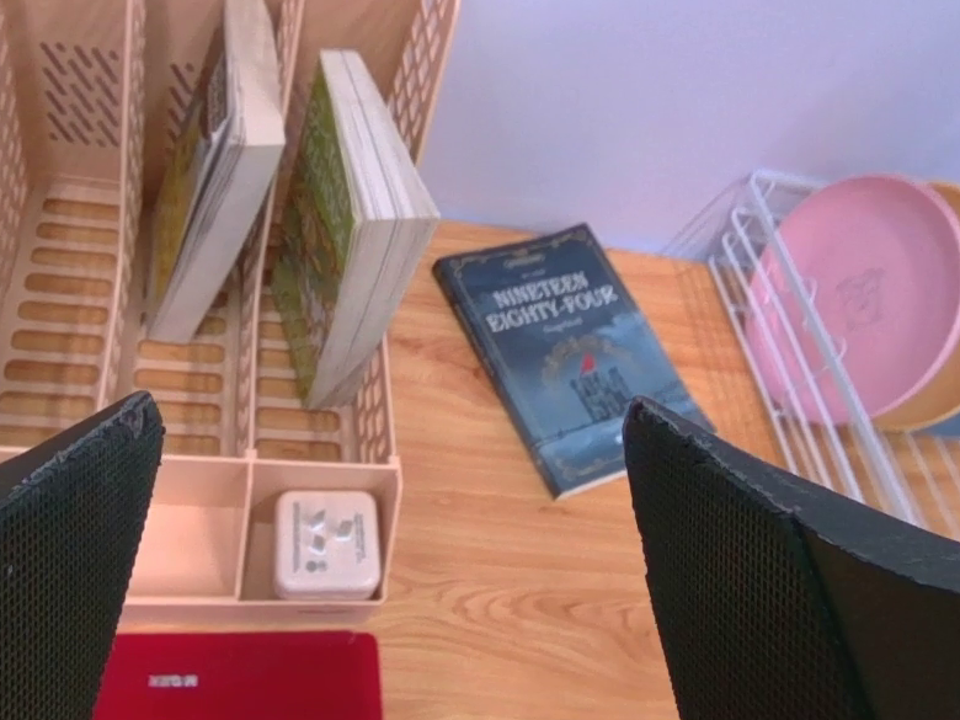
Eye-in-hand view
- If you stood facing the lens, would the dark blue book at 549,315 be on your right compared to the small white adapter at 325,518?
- No
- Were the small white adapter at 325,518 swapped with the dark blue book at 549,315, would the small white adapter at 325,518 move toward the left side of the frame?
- No
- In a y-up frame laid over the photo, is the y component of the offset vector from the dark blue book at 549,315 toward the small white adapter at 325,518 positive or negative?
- Negative
